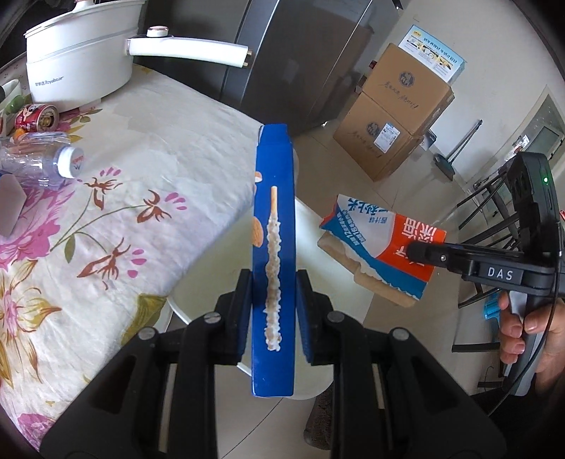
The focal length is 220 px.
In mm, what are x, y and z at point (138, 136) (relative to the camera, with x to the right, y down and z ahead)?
(-168, -107, 220)

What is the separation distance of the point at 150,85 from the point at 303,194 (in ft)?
1.82

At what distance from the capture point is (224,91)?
0.44 m

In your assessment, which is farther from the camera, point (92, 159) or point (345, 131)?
point (345, 131)

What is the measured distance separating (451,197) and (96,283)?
7.182 feet

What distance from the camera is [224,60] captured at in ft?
0.85

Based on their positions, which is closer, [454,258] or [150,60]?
[454,258]

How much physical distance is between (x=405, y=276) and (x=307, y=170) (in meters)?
0.68

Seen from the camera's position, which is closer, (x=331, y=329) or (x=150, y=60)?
(x=331, y=329)

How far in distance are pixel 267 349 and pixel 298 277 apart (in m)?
0.04

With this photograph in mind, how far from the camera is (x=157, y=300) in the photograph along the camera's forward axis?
0.471 ft

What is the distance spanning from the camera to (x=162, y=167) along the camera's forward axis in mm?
207

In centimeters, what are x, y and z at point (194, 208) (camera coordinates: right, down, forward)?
(-7.3, -1.3, 19.4)

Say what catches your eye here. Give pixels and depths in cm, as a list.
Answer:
- biscuit box (274, 247): 11.7 cm

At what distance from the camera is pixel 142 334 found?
0.202 feet

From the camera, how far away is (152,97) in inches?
10.85

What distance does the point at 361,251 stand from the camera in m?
0.18

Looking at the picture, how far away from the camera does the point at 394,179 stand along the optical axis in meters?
1.07
